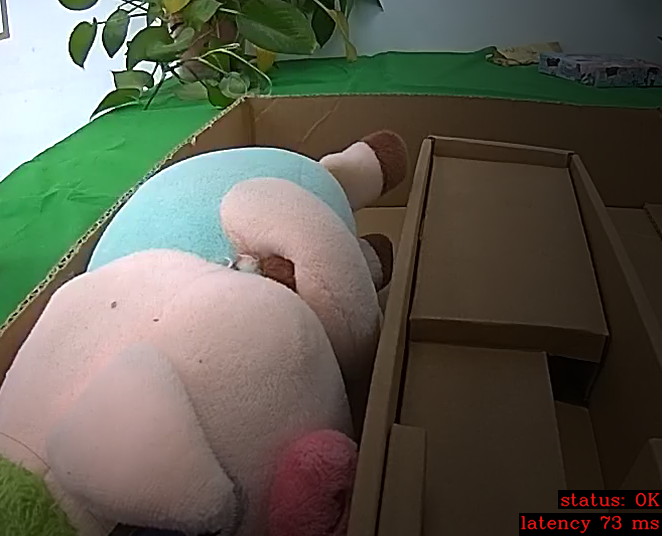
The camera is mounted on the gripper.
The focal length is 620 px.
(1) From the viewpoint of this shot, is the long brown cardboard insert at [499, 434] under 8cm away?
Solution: nope
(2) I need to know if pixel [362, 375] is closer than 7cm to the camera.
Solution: nope
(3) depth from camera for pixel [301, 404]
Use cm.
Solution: 13.2cm
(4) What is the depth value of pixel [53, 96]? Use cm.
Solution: 121.8cm
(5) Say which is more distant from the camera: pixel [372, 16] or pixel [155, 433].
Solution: pixel [372, 16]
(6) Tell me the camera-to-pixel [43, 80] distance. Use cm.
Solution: 120.2cm
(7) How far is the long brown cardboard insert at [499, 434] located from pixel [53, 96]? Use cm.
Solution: 131.0cm
